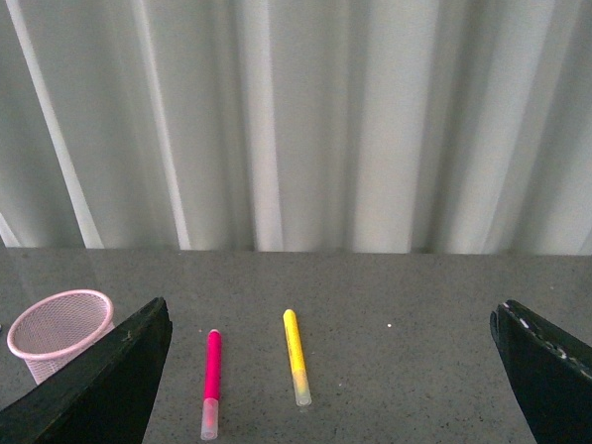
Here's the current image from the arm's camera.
Question: Guess how far the spot at pixel [166, 325] is from the lens.
Answer: 98 mm

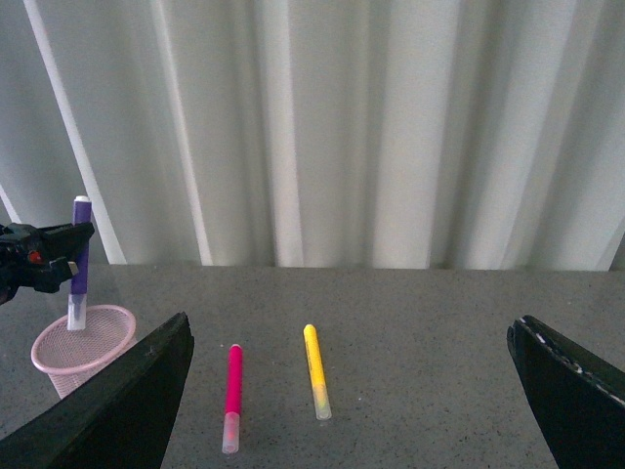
Question: Guess how far the spot at pixel [96, 98] is from the lens.
Answer: 529 mm

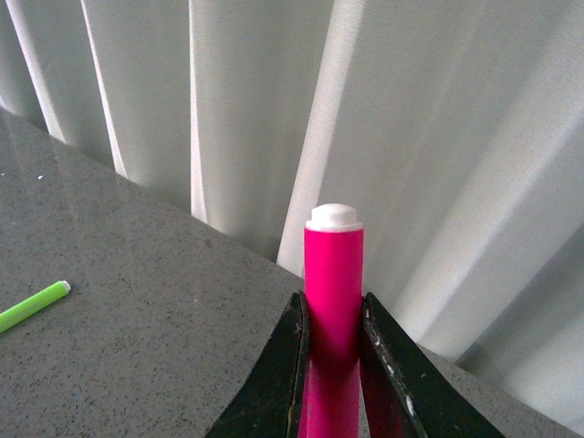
Question: Guess how far the spot at pixel [268, 18] is from the lens.
Answer: 318 mm

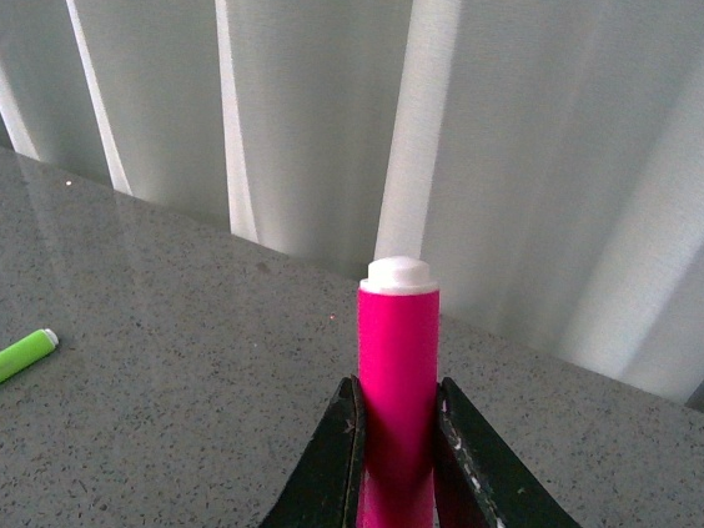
Question: Guess how far the spot at pixel [66, 237] is from the lens.
Answer: 419 mm

